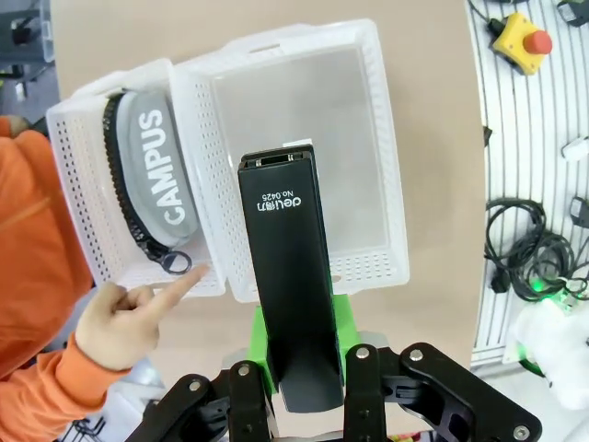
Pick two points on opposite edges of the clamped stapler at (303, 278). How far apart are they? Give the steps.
True size ≈ 2.7 cm
Opposite edges: (257, 285), (330, 275)
Size in the image = √((330 - 257)² + (285 - 275)²) = 74 px
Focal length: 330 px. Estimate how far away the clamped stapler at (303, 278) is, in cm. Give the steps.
Depth = focal length · true size / size in the image = 330 · 2.7 / 74 = 12.0 cm
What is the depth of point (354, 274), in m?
0.397
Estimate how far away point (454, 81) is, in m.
0.345
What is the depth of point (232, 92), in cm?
38.4
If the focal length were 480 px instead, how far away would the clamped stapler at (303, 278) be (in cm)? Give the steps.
Depth = focal length · true size / size in the image = 480 · 2.7 / 74 = 17.5 cm
